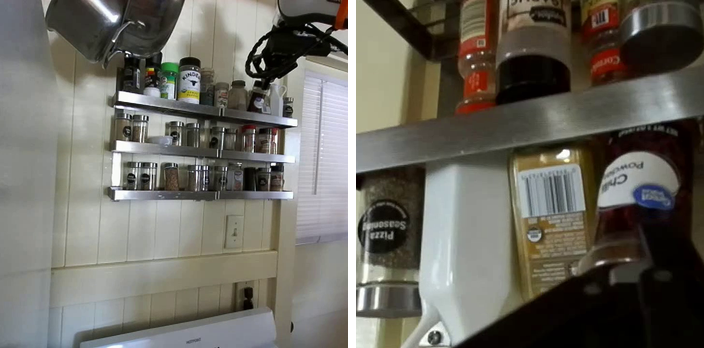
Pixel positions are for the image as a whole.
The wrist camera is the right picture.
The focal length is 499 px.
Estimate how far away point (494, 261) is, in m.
0.258
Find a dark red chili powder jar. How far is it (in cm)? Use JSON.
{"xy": [634, 172], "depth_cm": 21.2}
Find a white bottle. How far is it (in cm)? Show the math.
Location: (468, 226)
Edges: (421, 261), (515, 276)
Apparent size = sqrt((515 - 421)^2 + (276 - 261)^2) = 95 px
Actual size: about 5.2 cm
Depth = focal length * actual size / apparent size = 499 * 5.2 / 95 = 27.3 cm
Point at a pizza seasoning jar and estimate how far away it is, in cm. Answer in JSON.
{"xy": [389, 234], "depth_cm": 27.7}
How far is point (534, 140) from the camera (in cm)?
24.4
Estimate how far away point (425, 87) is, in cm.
38.7
